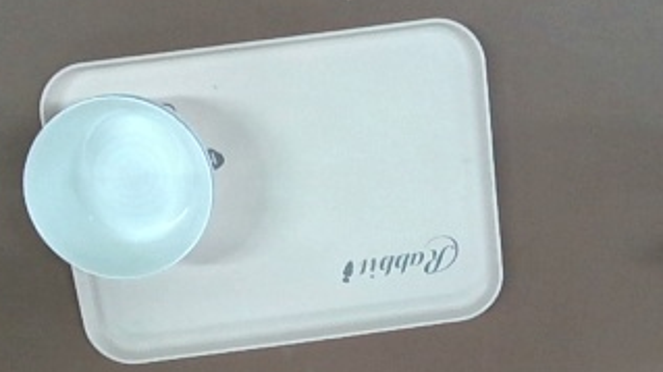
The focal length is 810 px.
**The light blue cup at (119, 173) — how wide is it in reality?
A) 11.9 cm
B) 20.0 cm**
A

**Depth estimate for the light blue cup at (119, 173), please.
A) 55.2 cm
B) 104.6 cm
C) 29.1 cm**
A

